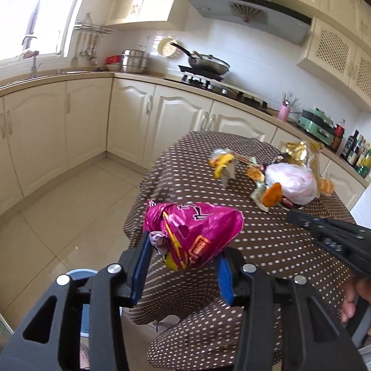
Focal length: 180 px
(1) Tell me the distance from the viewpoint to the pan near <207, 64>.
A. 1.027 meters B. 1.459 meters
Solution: A
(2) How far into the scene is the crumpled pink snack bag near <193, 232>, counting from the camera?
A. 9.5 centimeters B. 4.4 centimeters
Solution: A
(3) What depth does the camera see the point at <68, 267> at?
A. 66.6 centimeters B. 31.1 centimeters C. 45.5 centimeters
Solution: A
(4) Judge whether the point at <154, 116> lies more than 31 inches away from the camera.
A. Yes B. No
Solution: A
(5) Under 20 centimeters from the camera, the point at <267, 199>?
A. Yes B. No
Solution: B
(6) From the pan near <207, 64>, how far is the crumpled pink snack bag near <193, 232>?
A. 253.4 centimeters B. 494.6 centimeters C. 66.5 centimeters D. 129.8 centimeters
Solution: D
